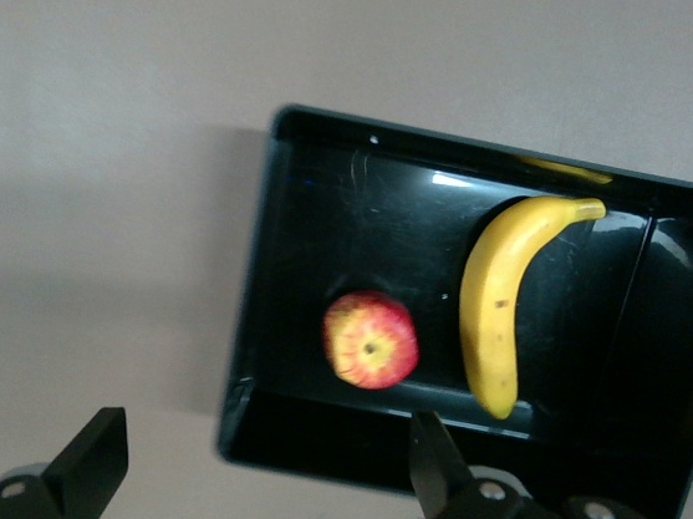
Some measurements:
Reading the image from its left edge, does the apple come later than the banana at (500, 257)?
No.

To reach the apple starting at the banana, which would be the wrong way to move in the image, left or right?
Right.

